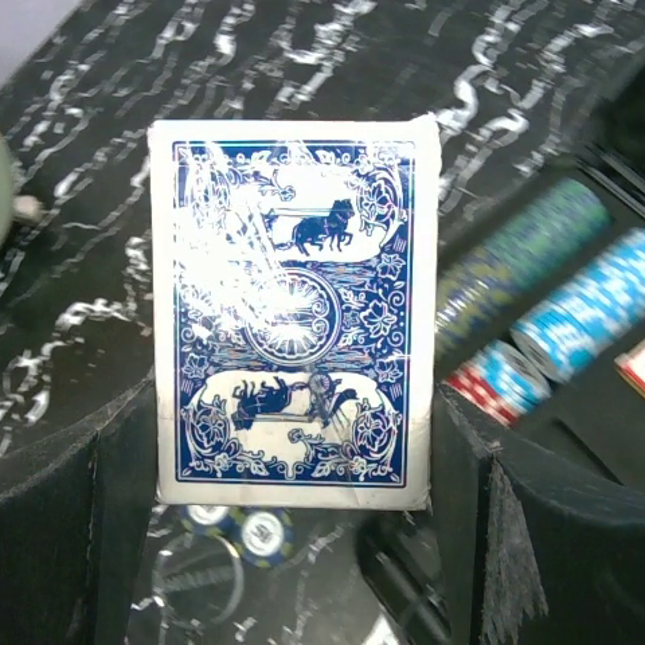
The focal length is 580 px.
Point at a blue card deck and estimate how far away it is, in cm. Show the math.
Location: (297, 202)
Edge pixels: (293, 123), (299, 506)
Size in pixels = √((299 - 293)² + (506 - 123)²) = 383 px
Real size ≈ 8.8 cm
Distance from the camera = focal length · real size / size in pixels = 580 · 8.8 / 383 = 13.3 cm
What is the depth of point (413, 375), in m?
0.133
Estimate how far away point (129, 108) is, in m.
0.518
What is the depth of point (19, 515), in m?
0.065
